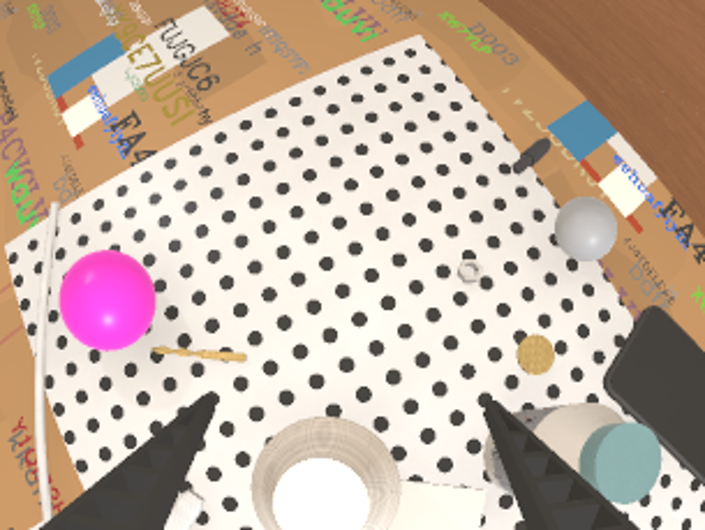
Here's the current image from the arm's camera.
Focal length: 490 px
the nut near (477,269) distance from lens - 0.282 m.
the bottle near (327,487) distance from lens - 0.141 m.
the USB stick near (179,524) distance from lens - 0.230 m.
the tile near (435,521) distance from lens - 0.237 m.
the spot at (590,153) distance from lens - 0.318 m.
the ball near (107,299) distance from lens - 0.225 m.
